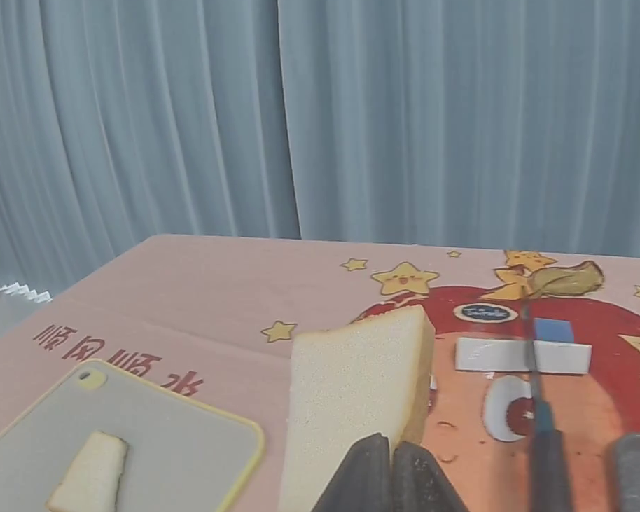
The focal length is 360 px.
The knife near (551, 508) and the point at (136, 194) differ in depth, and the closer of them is the knife near (551, 508).
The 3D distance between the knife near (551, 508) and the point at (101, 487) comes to 29cm.
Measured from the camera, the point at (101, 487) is 23cm away.
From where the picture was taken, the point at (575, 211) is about 82cm away.
